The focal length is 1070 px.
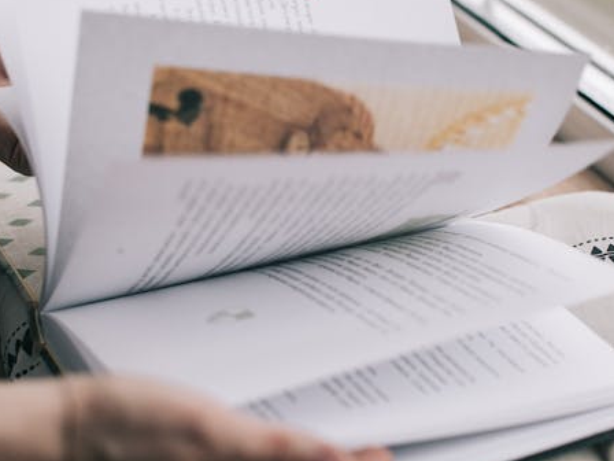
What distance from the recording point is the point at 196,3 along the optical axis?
1.67 feet

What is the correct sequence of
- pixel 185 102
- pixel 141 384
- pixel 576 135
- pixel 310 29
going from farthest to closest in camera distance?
pixel 576 135 > pixel 310 29 > pixel 185 102 > pixel 141 384

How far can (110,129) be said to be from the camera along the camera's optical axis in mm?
414

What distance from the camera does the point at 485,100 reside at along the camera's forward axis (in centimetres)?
45

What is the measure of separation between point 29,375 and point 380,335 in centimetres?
19

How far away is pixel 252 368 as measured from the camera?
0.39m

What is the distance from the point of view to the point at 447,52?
434 millimetres

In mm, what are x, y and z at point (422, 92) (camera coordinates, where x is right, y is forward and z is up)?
(48, 447, 58)

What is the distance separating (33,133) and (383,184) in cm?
15

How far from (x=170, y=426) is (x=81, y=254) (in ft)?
0.32

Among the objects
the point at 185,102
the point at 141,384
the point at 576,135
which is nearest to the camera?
the point at 141,384

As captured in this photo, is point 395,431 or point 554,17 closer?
point 395,431

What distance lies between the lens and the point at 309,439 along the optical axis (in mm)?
361

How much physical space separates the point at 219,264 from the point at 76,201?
72 mm

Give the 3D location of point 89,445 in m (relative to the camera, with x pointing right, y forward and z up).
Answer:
(-0.07, 0.35, -0.07)

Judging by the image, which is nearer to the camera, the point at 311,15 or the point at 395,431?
the point at 395,431

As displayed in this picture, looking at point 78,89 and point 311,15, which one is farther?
point 311,15

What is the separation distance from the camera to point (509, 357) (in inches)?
17.7

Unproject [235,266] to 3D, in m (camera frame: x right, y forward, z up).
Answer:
(-0.03, 0.48, -0.02)

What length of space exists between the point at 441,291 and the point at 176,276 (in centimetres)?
11

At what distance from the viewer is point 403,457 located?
41 cm

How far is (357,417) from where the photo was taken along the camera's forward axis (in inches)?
15.8

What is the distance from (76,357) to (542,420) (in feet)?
0.64
